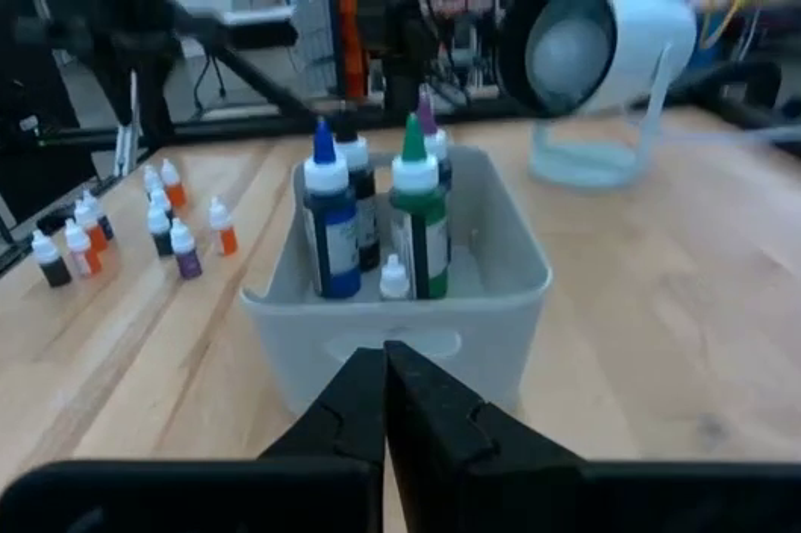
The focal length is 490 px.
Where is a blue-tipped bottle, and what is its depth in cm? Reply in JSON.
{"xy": [327, 202], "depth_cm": 30.0}
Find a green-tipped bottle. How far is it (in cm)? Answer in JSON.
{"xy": [418, 218], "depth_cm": 29.3}
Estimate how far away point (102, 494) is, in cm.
3.4
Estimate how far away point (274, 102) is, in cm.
67.6
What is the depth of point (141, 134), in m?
0.697
